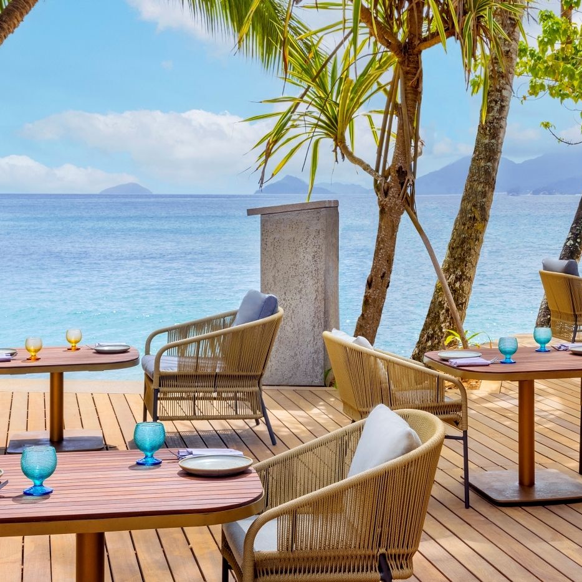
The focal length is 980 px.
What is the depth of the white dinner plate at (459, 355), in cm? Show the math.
Opposite edges: (438, 355), (481, 353)
Physical span ≈ 19.5 cm
Span in pixels = √((481 − 438)² + (355 − 353)²) = 43 px
Depth = focal length × physical span / span in pixels = 980 × 19.5 / 43 = 444.4 cm
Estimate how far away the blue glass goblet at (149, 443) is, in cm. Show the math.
Opposite edges: (149, 421), (149, 466)
Physical span ≈ 11.8 cm
Span in pixels = 466 − 421 = 45 px
Depth = focal length × physical span / span in pixels = 980 × 11.8 / 45 = 257.0 cm
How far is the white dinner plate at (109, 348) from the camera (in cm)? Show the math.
Opposite edges: (92, 348), (130, 349)
Physical span ≈ 19.9 cm
Span in pixels = √((130 − 92)² + (349 − 348)²) = 38 px
Depth = focal length × physical span / span in pixels = 980 × 19.9 / 38 = 513.2 cm
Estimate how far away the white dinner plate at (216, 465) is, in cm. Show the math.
Opposite edges: (178, 463), (253, 463)
Physical span ≈ 19.4 cm
Span in pixels = 253 − 178 = 75 px
Depth = focal length × physical span / span in pixels = 980 × 19.4 / 75 = 253.5 cm
